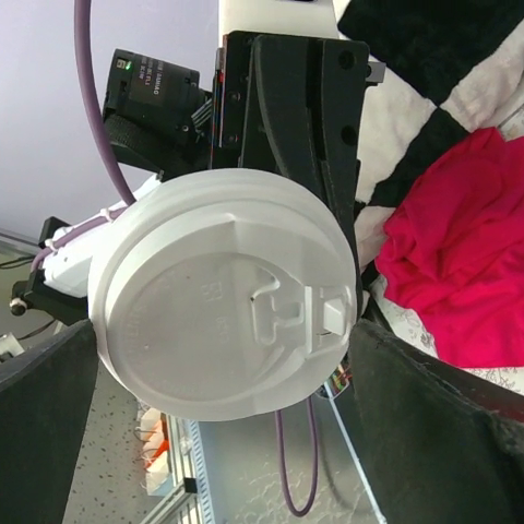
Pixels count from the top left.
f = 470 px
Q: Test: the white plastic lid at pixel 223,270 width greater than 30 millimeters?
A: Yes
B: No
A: A
